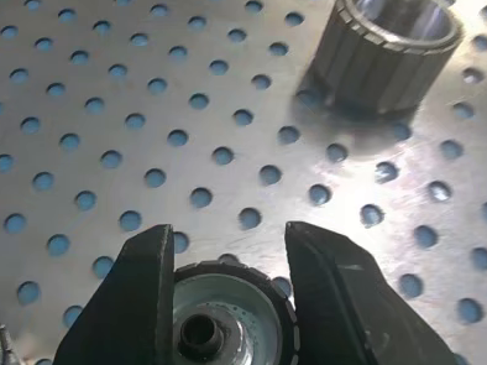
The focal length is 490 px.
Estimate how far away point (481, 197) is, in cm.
13.4
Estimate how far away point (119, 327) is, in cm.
6.9
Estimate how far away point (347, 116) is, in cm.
14.8
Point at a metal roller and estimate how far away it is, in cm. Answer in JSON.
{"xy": [389, 40], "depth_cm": 12.7}
